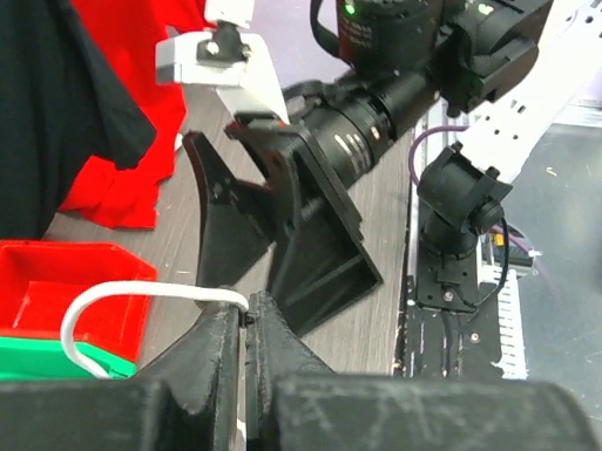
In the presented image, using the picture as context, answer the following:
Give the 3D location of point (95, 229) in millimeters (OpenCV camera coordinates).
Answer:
(-280, 5, 664)

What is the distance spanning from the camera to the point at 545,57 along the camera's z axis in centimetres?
50.2

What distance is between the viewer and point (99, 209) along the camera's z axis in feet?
2.204

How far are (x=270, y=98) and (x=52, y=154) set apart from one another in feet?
1.132

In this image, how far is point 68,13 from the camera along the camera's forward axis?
16.56 inches

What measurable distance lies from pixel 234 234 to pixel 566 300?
0.454 meters

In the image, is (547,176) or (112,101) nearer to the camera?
(112,101)

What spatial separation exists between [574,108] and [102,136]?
0.702 meters

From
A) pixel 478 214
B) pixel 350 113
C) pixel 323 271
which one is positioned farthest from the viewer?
pixel 478 214

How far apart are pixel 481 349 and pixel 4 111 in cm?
55.6

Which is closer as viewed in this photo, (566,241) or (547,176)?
(566,241)

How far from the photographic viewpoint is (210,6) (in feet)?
0.807

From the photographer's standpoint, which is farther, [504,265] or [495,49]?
[504,265]

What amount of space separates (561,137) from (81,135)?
26.30 inches

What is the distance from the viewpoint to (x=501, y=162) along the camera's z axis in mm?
525

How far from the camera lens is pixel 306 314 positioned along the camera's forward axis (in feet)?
0.926

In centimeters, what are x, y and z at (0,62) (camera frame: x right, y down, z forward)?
(-27.0, -14.7, 43.0)

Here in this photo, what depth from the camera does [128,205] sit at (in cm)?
67.0

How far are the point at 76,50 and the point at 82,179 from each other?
255 mm

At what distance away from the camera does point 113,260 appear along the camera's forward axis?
565mm

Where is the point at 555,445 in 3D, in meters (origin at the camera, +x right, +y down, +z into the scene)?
(0.016, 0.014, 0.033)

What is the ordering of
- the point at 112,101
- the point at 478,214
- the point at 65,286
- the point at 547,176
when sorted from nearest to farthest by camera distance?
the point at 112,101 < the point at 478,214 < the point at 65,286 < the point at 547,176

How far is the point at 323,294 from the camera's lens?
283mm
